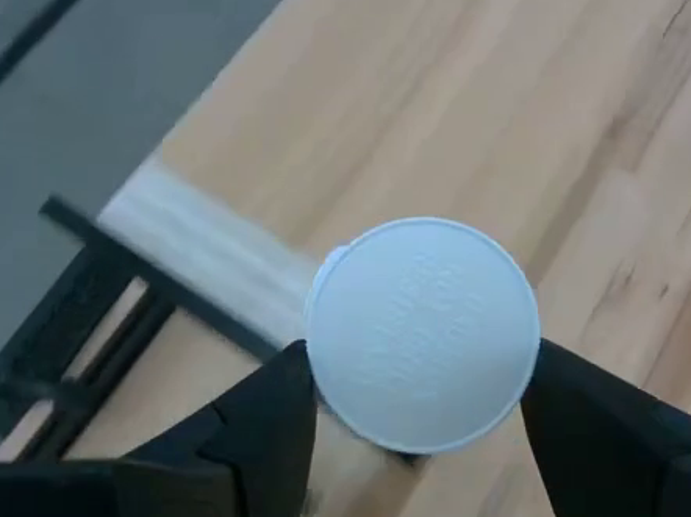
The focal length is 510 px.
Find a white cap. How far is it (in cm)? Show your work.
Pixel: (422, 319)
Opposite edges: (395, 222), (452, 448)
Span in the image = sqrt((452 - 395)^2 + (448 - 222)^2) = 233 px
Physical span: about 4.4 cm
Depth = focal length * physical span / span in the image = 510 * 4.4 / 233 = 9.6 cm
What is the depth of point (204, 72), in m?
1.431
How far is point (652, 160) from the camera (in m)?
0.411
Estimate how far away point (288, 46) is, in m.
0.288
